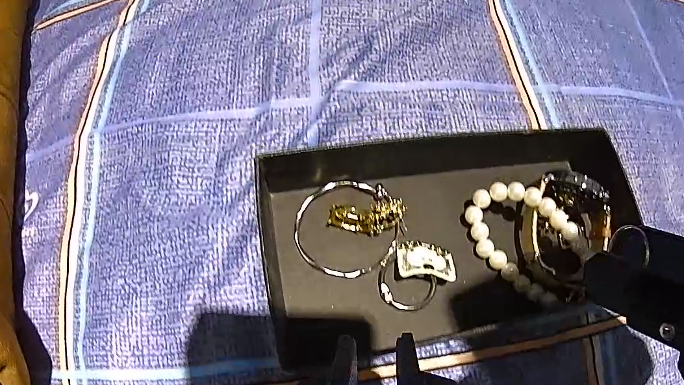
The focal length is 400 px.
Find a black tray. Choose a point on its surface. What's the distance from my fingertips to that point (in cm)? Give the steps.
Where the fingertips would meet: pixel (377, 346), depth ≈ 13.1 cm
Black tray: pixel (434, 175), depth ≈ 22.4 cm
Forward = object depth − fingertip depth = 22.4 − 13.1 = 9.3 cm
Right of the fingertips ≈ 3.3 cm
Down from the fingertips ≈ -7.3 cm
Total distance = √(forward² + right² + down²) = √(9.3² + 3.3² + (-7.3)²) = 12.3 cm
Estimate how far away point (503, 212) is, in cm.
22.3
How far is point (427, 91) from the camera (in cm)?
23.9
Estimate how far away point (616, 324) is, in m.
0.210
